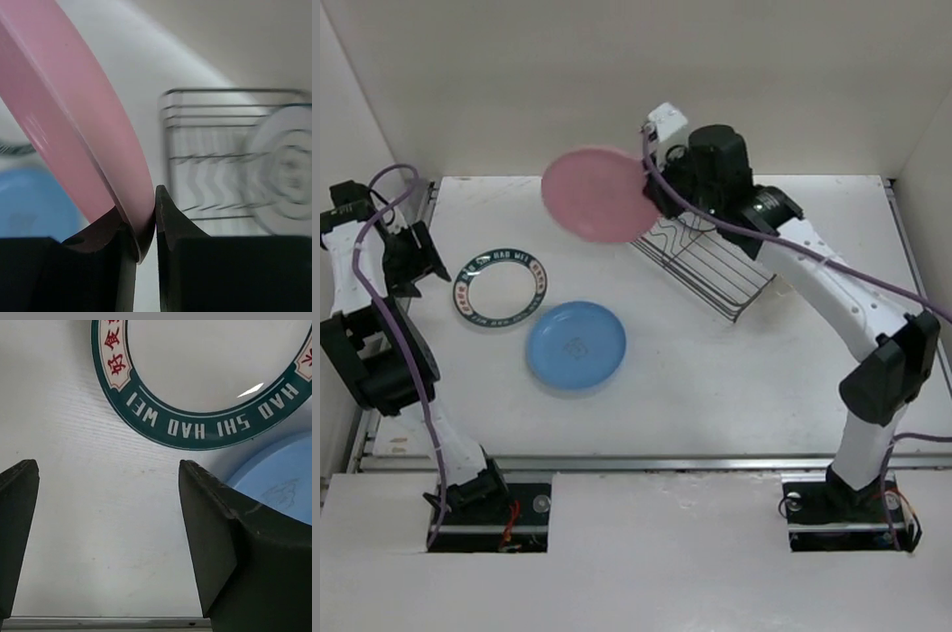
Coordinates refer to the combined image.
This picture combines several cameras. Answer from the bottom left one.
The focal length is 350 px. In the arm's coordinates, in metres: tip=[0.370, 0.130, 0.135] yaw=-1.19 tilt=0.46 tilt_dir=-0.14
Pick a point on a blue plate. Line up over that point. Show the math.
Blue plate: pixel (310, 478)
Going straight down, the gripper lands at: (71, 374)
Offset right in the picture: about 0.241 m
Offset up in the picture: about -0.136 m
Picture right, in the arm's axes = (cos(yaw), sin(yaw)) = (cos(-1.19), sin(-1.19)) = (0.372, -0.928)
Picture up, in the arm's axes = (-sin(yaw), cos(yaw)) = (0.928, 0.372)
Move = offset right * picture right + offset up * picture up = 0.241 * (0.372, -0.928) + (-0.136) * (0.928, 0.372) = (-0.037, -0.274) m
Goal = tip + move = (0.370, 0.130) + (-0.037, -0.274) = (0.333, -0.144) m
Distance to move = sqrt((-0.037)^2 + (-0.274)^2) = 0.276 m
Lined up before the move (within 0.02 m)? 0.276 >= 0.02, so no
